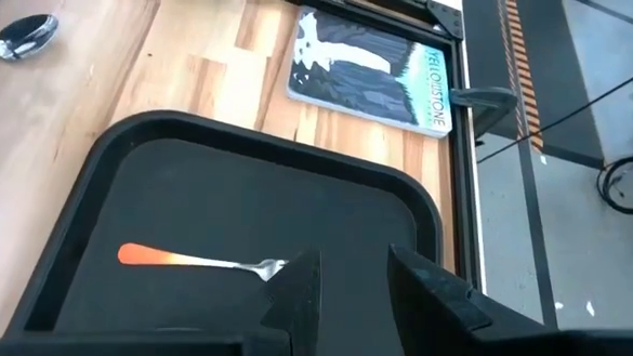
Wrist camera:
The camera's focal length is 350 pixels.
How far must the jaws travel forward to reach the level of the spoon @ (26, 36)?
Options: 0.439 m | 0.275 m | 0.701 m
0.275 m
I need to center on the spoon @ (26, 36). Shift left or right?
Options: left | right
left
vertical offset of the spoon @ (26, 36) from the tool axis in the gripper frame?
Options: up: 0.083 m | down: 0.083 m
up: 0.083 m
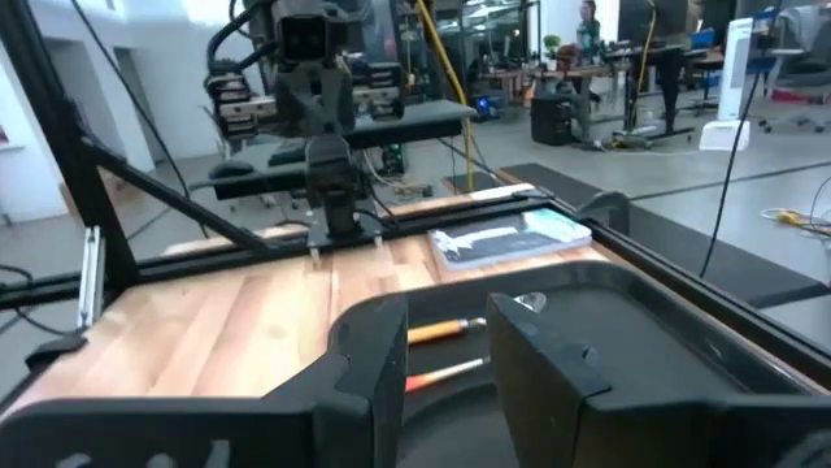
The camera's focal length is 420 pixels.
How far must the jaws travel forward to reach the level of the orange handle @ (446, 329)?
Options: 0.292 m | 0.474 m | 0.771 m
0.292 m
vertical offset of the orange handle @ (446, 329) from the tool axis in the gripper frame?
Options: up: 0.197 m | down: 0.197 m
down: 0.197 m
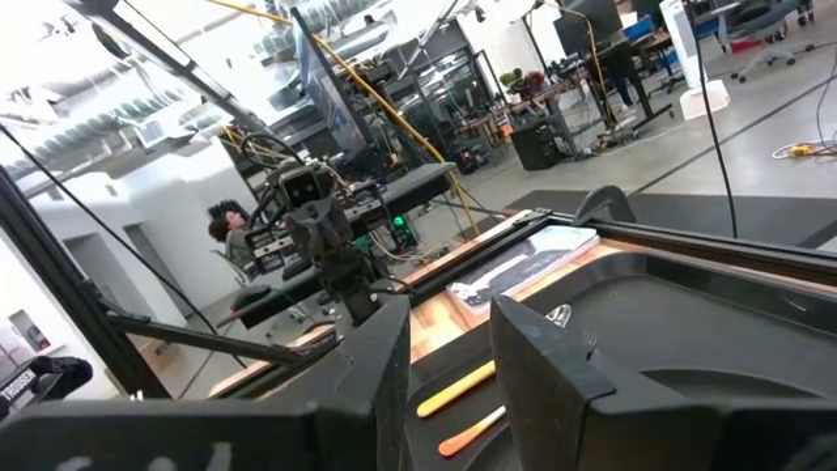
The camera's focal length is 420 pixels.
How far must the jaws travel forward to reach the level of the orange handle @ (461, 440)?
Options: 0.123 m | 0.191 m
0.191 m
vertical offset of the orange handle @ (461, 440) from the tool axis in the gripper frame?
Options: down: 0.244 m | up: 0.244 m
down: 0.244 m
